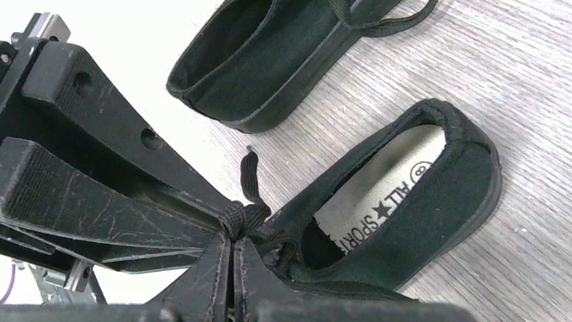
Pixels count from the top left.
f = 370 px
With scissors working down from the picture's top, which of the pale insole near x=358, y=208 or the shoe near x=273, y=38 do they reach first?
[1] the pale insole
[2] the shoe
2

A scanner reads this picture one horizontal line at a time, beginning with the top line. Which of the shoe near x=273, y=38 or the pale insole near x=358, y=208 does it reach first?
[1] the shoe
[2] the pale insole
1

